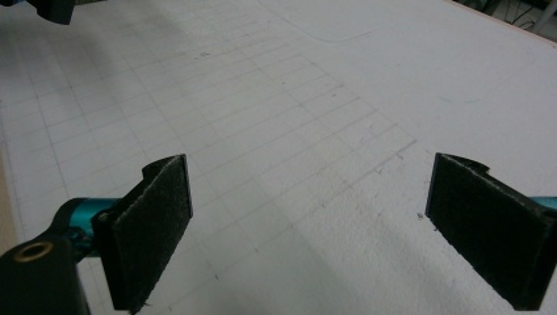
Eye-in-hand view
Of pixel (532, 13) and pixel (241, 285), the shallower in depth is pixel (241, 285).
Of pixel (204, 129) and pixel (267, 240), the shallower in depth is pixel (267, 240).
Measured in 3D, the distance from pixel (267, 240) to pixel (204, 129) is 3.7in.
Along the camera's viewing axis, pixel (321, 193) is 6.9in out.
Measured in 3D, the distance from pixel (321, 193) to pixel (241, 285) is 2.8in.
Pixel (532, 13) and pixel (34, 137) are 79.5in apart.
